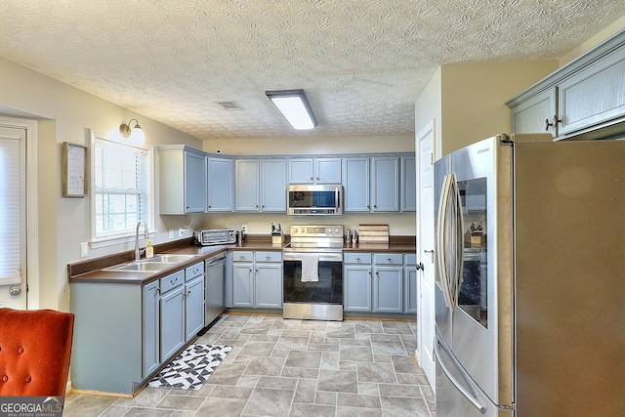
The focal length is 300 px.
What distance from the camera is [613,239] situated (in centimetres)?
114

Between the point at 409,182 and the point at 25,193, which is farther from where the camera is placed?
the point at 409,182

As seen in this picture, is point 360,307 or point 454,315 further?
point 360,307

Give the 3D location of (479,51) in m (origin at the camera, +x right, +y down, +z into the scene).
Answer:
(1.08, -1.02, 1.97)

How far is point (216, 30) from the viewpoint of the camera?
1.71m

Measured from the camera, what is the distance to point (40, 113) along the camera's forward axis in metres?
2.25

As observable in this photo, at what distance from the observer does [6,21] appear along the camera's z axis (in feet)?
5.31

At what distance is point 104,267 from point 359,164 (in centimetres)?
319

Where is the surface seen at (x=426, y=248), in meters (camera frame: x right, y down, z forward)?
(1.00, 0.35, 2.68)

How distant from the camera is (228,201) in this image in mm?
4445

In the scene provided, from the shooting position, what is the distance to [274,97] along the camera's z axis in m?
2.61

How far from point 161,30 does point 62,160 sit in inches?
57.1

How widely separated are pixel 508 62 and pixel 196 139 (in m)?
4.04

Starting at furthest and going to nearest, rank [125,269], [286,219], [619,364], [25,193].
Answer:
[286,219], [125,269], [25,193], [619,364]

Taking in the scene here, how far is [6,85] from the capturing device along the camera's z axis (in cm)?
203

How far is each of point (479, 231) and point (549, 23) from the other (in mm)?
1286

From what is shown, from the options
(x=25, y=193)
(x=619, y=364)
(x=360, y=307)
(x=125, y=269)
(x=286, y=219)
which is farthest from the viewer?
(x=286, y=219)

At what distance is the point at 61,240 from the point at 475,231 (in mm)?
2880

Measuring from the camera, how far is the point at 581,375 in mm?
1164

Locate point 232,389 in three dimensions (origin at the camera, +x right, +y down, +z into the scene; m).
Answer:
(-0.64, 1.46, 2.47)

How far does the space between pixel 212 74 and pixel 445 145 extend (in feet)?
5.92

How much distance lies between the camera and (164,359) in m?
2.71

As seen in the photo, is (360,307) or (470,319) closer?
(470,319)
